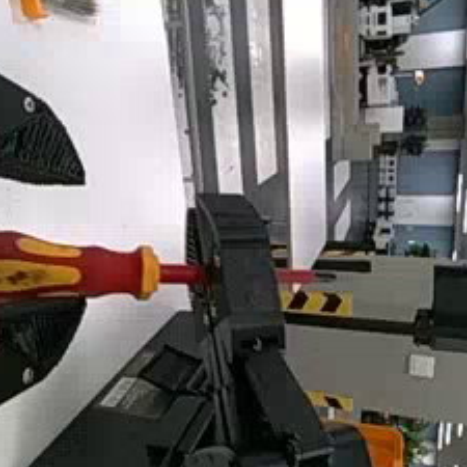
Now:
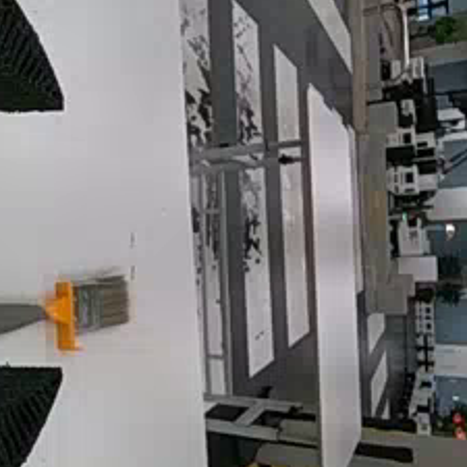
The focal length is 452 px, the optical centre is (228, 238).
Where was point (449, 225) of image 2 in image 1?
[418, 71]
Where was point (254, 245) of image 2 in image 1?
[220, 77]
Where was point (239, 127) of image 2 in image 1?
out of view
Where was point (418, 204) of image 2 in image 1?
[389, 50]
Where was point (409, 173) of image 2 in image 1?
[382, 13]
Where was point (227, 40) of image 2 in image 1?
out of view
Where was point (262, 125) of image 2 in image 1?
out of view
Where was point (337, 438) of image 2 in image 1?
[304, 236]
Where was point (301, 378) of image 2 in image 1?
[270, 217]
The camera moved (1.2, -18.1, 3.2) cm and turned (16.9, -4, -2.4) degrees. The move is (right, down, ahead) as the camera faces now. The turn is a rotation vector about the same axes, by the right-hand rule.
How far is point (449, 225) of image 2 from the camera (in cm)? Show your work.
Match in image 1: (418, 71)
Lens distortion: small
With the camera's turn undone = (418, 71) rotated by (-16.9, 4, 2.4) degrees = (448, 217)
Shift in y = 217 - 225 = -8 px, too small to triangulate
Depth ~ 1022.0 cm
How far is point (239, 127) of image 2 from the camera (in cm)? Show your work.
Match in image 1: out of view, so can't triangulate
Depth ~ 267.8 cm
